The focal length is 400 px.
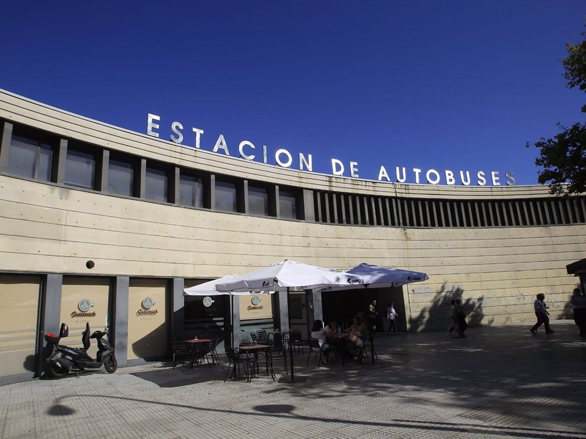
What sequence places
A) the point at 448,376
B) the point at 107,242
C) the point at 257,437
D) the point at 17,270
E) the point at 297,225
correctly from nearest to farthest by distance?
the point at 257,437 → the point at 448,376 → the point at 17,270 → the point at 107,242 → the point at 297,225

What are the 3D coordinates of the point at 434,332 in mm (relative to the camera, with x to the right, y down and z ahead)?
(7216, 5766, 20798)

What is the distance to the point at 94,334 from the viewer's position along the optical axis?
1160 cm

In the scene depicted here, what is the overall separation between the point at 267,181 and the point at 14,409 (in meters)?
12.5

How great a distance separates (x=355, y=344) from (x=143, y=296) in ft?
24.8

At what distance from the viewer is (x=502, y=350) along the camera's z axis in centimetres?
1224

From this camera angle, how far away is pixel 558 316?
76.4 feet

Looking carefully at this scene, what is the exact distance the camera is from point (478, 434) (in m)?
5.10

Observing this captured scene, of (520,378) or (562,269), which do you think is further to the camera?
(562,269)

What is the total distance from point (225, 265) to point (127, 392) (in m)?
7.59

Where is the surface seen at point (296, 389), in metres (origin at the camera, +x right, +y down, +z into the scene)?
(0.06, 3.52, 8.36)

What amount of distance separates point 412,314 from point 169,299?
12656mm

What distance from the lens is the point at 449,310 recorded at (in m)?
21.9

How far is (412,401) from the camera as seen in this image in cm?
687

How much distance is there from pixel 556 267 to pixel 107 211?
24.0 meters

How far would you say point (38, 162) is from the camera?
12.2 meters

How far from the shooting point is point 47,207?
11805 millimetres

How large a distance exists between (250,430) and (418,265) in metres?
17.7

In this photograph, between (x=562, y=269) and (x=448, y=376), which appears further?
(x=562, y=269)

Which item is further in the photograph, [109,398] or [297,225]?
[297,225]

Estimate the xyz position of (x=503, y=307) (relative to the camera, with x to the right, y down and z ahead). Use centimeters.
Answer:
(1168, 493, 2273)

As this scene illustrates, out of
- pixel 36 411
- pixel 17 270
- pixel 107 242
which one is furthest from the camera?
pixel 107 242

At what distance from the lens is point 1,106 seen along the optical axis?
11.3m
